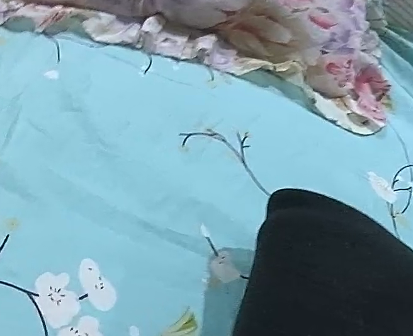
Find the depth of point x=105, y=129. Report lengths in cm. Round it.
26

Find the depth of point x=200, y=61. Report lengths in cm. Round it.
35

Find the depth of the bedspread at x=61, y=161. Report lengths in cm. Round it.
23

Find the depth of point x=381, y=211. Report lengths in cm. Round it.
31

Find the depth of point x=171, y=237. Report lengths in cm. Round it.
22

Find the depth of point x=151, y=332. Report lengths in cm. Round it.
17

